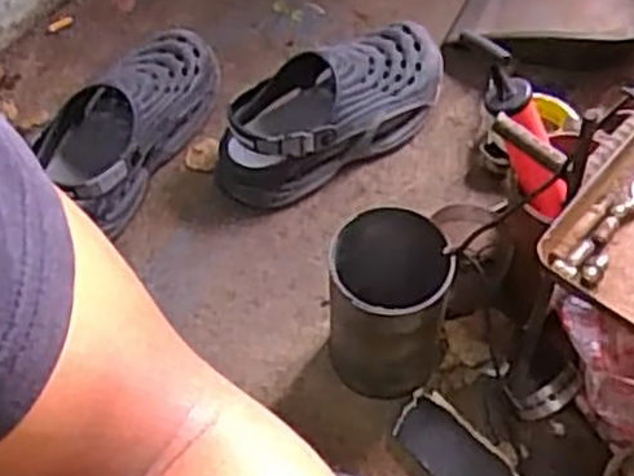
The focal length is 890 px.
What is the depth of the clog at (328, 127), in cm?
93.7
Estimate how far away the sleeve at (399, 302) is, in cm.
75.3
